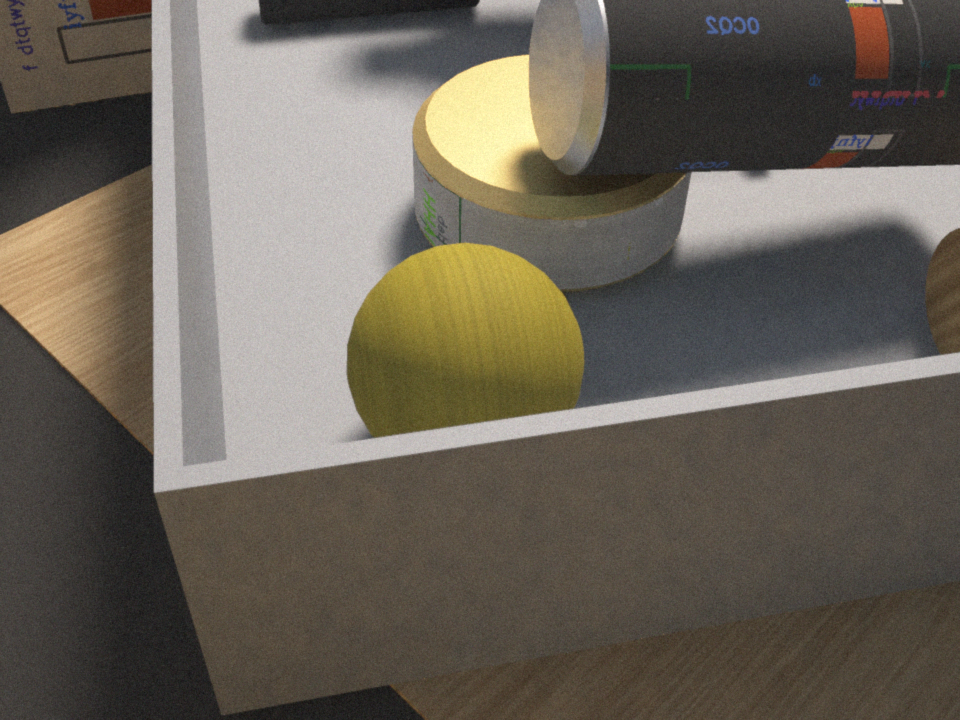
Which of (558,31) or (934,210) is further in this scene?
(934,210)

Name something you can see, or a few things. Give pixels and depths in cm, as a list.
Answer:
- can (526,193): 30.4 cm

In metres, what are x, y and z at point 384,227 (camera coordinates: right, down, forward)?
(-0.030, -0.042, 0.349)

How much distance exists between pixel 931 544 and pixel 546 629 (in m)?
0.088

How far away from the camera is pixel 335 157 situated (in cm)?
37.6

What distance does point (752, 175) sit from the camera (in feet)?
1.222

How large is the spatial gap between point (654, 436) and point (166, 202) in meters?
0.116

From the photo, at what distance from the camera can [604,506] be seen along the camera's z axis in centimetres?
21.1

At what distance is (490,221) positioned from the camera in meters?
0.310

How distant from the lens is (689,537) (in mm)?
224

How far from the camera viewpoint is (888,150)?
11.91 inches

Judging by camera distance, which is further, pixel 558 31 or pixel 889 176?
pixel 889 176

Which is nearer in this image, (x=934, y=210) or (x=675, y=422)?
(x=675, y=422)

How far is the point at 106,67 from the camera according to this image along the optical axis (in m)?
0.399

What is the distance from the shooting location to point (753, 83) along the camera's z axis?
0.277 m

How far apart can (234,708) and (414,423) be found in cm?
7.1

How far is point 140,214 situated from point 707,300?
18.1 centimetres

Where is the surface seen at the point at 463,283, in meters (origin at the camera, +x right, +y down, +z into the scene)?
(-0.004, -0.017, 0.244)
